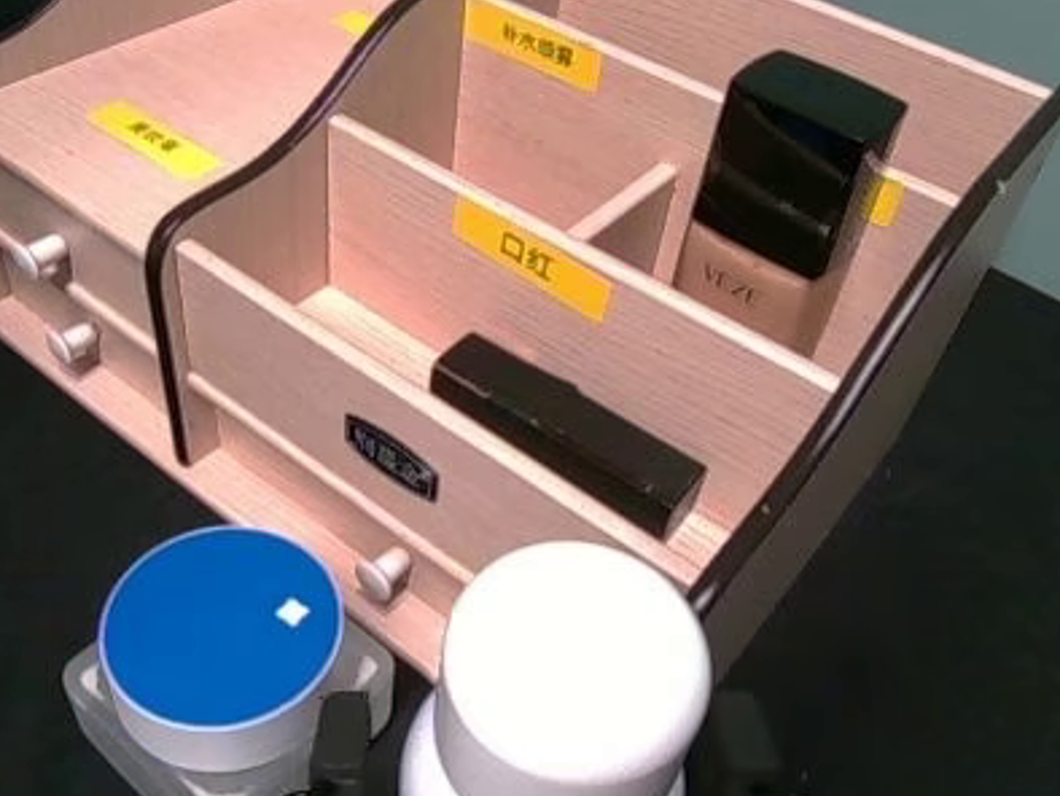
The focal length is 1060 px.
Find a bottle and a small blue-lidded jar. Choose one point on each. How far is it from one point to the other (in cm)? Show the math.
Bottle: pixel (803, 141), depth ≈ 24.5 cm
Small blue-lidded jar: pixel (221, 625), depth ≈ 23.7 cm
Difference in the image plane ≈ 17.2 cm
Depth difference = 24.5 − 23.7 = 0.8 cm
Straight-line distance = √(difference in the image plane² + depth difference²) = √(17.2² + 0.8²) = 17.2 cm
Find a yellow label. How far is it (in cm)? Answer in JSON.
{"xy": [528, 256], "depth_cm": 27.5}
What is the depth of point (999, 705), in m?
0.300
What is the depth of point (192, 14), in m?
0.380
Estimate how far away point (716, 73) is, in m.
0.340
